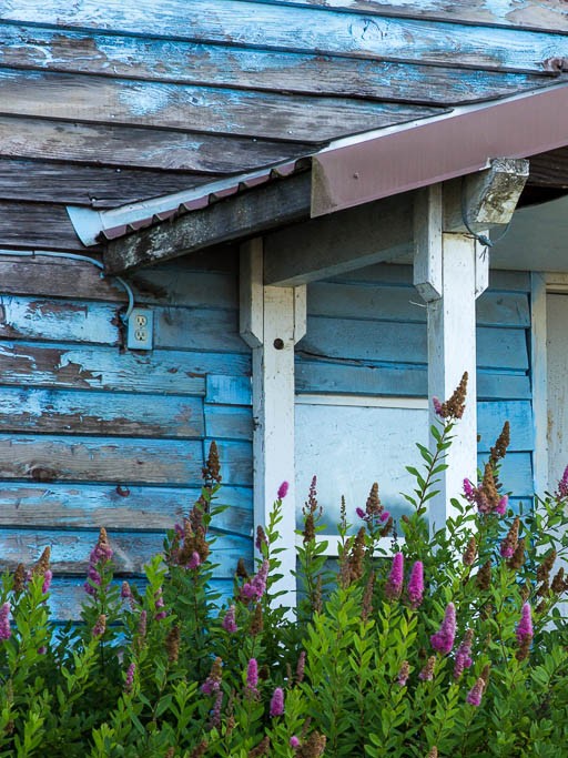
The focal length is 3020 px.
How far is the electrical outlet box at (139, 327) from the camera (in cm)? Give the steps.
Edge pixels: (140, 308), (139, 350)
Physical span ~ 14.5 cm
Span in pixels = sqrt((140 - 139)**2 + (350 - 308)**2) = 42 px
Distance = focal length * physical span / span in pixels = 3020 * 14.5 / 42 = 1042.6 cm
